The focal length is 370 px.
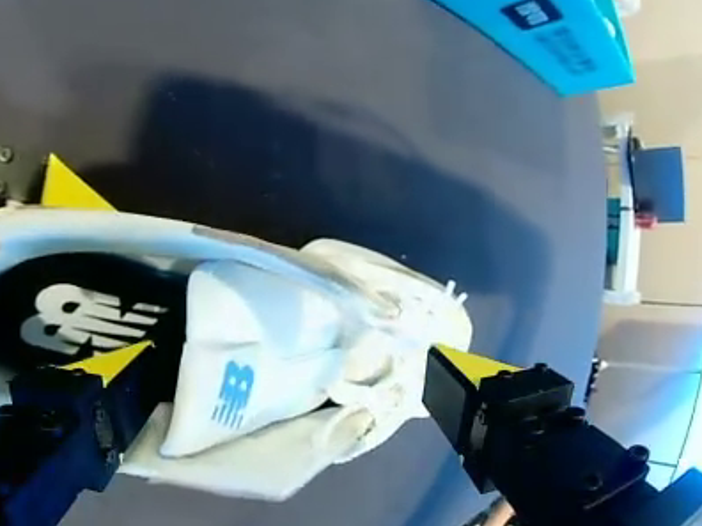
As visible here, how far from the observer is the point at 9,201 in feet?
0.300

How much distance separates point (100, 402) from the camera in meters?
0.069

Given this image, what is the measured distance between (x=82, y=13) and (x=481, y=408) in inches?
9.45

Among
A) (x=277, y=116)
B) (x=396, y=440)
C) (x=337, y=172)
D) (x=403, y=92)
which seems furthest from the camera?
(x=396, y=440)

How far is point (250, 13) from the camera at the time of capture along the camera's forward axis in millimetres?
186

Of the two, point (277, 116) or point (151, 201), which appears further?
point (277, 116)

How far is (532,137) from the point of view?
41.9 centimetres

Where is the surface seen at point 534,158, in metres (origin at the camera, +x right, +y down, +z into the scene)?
(0.238, -0.123, 0.422)

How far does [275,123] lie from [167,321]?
130mm

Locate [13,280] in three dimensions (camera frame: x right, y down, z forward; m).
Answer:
(-0.121, 0.012, 0.095)

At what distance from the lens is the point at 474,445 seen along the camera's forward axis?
0.266 ft

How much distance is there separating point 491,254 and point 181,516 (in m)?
0.351

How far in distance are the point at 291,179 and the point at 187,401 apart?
0.150 meters

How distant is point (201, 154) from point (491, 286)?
11.98 inches

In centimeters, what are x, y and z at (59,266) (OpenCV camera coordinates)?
(-10.6, 0.5, 10.8)

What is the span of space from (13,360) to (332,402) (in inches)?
5.15

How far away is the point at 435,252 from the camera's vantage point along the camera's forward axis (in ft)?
0.996

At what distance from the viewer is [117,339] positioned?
0.419ft

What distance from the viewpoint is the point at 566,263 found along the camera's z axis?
1.709ft

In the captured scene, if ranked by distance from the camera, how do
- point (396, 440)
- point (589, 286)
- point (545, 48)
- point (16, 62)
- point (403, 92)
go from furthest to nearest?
point (589, 286) > point (545, 48) > point (396, 440) > point (403, 92) > point (16, 62)

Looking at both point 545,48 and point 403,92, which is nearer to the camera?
point 403,92

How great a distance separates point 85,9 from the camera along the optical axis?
0.125 m

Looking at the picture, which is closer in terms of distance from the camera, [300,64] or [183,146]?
[183,146]
